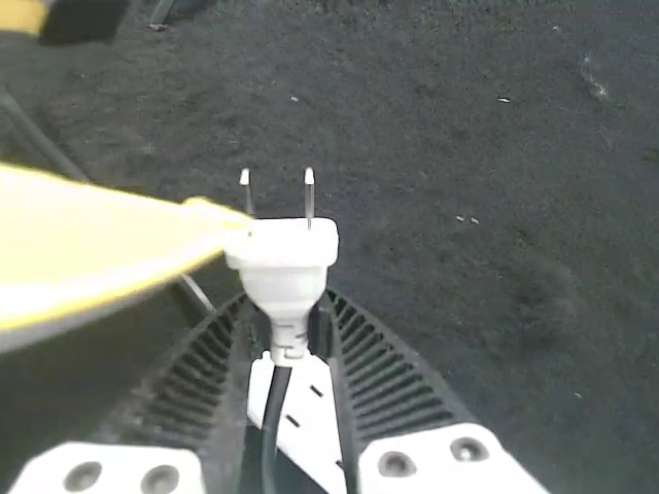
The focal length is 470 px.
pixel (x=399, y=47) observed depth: 21.1 cm
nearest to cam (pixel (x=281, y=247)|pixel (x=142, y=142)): pixel (x=281, y=247)
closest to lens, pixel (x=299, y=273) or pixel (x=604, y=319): pixel (x=299, y=273)
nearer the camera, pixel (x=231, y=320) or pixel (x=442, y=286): pixel (x=231, y=320)
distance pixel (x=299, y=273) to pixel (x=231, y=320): 2.0 cm
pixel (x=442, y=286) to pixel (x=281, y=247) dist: 10.8 cm
